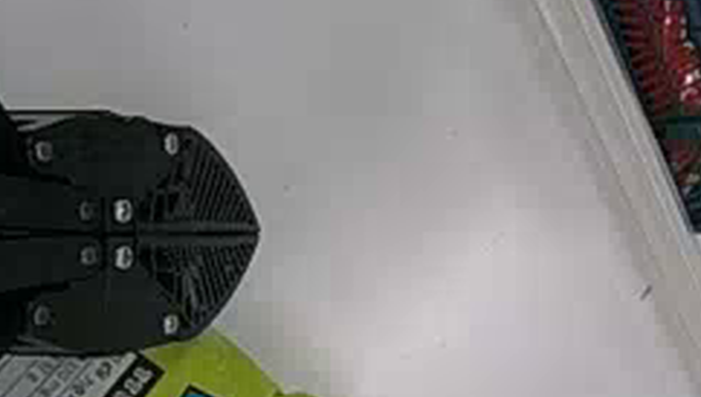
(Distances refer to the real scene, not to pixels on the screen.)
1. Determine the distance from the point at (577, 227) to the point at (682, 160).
9.7 centimeters
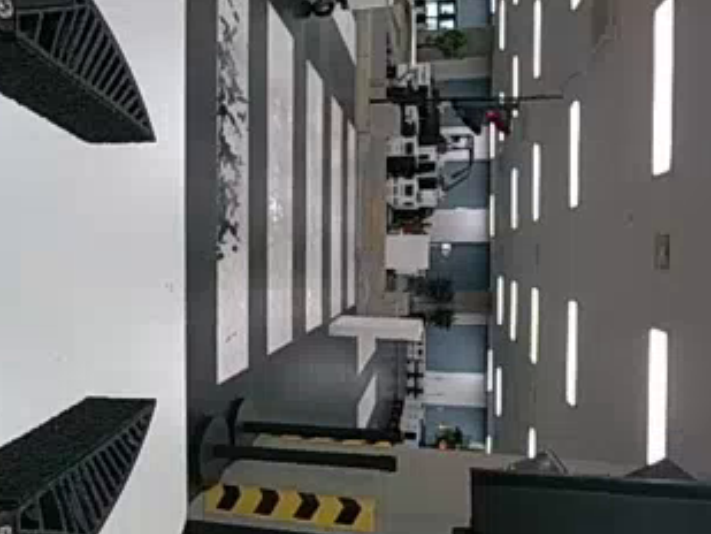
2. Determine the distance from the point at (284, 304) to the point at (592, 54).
450.8 centimeters
